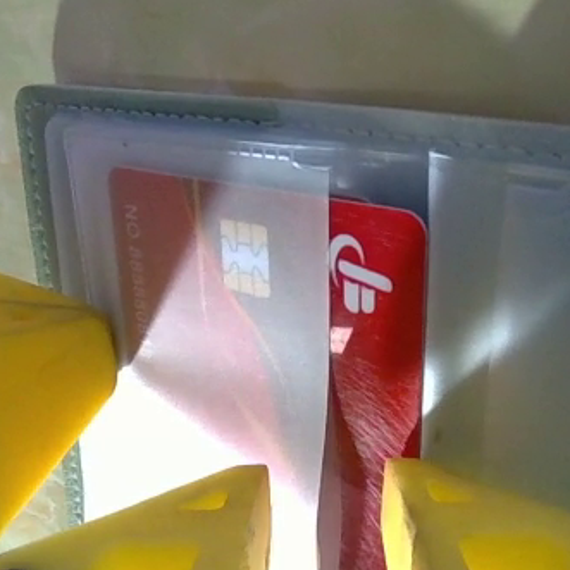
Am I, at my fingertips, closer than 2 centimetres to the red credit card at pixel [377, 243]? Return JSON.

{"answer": false}

